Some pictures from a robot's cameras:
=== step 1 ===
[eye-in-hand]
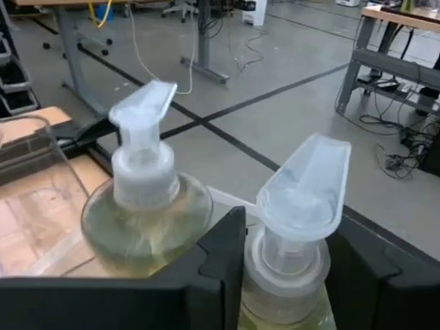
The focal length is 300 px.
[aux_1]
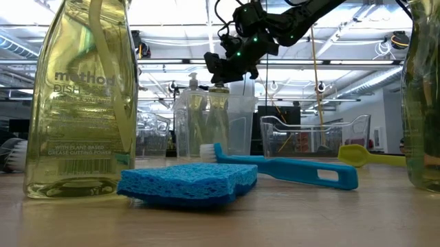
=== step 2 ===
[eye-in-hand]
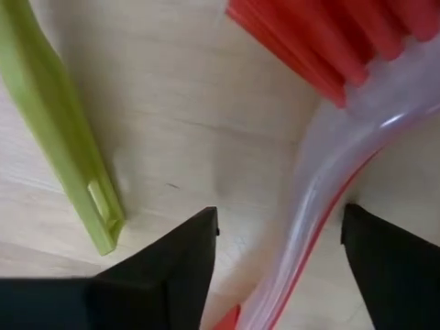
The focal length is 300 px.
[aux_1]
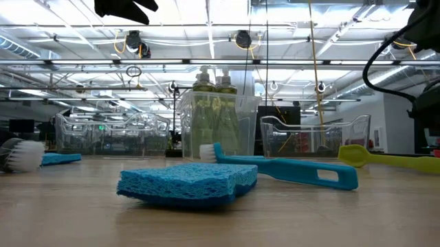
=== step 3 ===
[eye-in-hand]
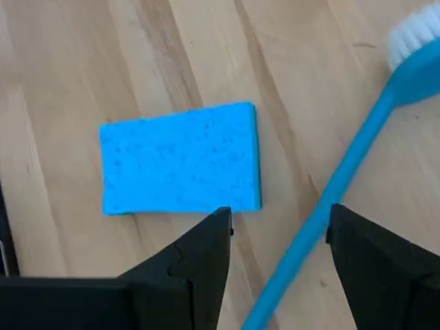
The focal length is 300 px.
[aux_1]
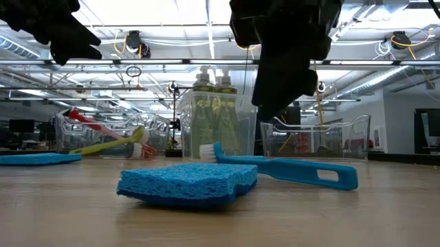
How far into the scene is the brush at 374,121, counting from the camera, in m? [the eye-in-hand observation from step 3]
Roughly 0.14 m.
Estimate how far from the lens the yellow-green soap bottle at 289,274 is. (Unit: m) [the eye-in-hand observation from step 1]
Roughly 0.08 m.
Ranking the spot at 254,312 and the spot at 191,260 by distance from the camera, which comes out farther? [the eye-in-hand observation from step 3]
The spot at 254,312.
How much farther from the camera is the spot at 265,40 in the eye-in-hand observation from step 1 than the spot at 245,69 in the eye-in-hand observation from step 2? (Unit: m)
3.98 m.
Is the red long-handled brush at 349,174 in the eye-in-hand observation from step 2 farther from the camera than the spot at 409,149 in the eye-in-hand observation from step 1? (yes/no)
No.
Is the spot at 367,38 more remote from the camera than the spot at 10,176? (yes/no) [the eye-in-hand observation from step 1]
Yes.
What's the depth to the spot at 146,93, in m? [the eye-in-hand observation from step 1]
Roughly 0.14 m.
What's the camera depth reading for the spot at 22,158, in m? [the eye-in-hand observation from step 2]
Roughly 0.13 m.
